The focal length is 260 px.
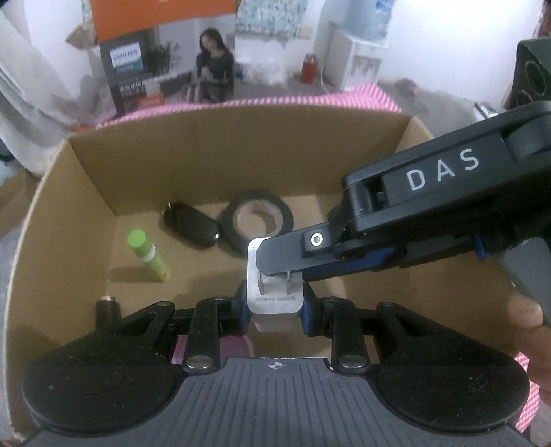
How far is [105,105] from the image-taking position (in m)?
0.872

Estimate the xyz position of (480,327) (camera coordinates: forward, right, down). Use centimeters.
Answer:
(13.2, 14.5, 7.3)

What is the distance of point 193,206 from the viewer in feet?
0.815

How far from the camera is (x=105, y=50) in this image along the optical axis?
49.7cm

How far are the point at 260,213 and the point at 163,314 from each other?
0.165 meters

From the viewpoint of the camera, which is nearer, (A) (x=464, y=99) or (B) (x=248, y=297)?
(B) (x=248, y=297)

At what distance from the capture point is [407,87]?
145.4 cm

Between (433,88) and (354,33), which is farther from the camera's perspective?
(433,88)

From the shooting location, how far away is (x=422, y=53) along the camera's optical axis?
50.95 inches

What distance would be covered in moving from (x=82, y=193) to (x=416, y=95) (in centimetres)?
197.8

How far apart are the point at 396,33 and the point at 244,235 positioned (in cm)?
174.4

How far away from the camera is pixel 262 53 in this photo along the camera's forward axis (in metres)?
1.227

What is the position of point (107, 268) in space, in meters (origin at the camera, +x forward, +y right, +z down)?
(0.199, -0.157, 0.040)

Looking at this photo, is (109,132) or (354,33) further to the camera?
(354,33)

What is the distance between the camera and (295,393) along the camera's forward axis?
0.163 feet

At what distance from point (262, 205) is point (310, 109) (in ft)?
0.325

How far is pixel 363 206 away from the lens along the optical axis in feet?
0.229
